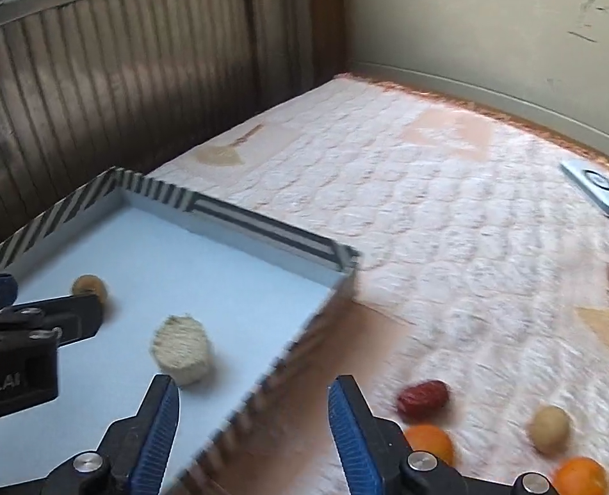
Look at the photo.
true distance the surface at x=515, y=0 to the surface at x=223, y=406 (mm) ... 752
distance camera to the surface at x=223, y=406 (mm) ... 181
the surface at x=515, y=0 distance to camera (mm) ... 524
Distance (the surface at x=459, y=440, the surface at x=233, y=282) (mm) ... 164
